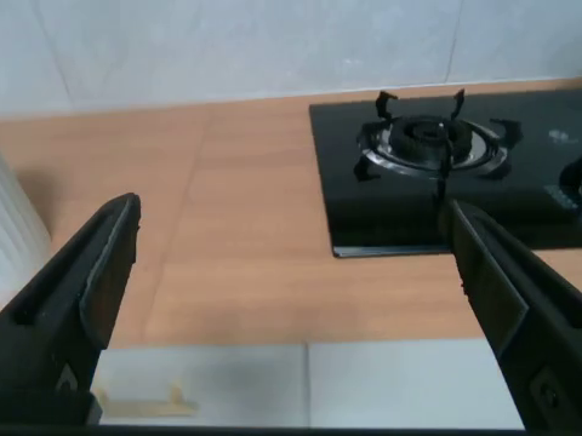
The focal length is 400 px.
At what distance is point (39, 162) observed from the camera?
58.2 centimetres

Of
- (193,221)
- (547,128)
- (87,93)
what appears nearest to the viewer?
(193,221)

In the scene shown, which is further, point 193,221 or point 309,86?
point 309,86

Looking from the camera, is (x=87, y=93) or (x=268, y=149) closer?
(x=268, y=149)

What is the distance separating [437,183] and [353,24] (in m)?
0.443

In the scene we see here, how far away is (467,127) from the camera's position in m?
0.643

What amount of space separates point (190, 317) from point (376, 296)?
182 mm

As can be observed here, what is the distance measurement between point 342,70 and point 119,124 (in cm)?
47.9

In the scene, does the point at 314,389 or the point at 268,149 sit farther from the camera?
the point at 268,149

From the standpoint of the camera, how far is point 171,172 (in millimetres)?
565

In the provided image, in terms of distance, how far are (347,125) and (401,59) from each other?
30.6cm

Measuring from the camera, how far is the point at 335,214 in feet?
1.593

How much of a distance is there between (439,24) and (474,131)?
0.309m

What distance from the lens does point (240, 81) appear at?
865mm

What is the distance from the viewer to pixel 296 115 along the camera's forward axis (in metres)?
0.704

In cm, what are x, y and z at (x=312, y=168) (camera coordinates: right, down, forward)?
(2.8, -7.1, 56.9)

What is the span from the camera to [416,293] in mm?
397

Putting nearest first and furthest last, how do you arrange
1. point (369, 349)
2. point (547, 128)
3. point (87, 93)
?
point (369, 349) < point (547, 128) < point (87, 93)

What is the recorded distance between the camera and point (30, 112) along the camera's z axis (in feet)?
2.867

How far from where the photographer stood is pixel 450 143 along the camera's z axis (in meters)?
0.604

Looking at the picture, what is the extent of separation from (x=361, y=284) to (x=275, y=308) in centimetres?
9.1

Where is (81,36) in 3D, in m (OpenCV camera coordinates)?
(-0.432, -0.375, 0.779)

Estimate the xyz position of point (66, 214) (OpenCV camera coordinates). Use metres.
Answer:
(-0.292, -0.004, 0.490)
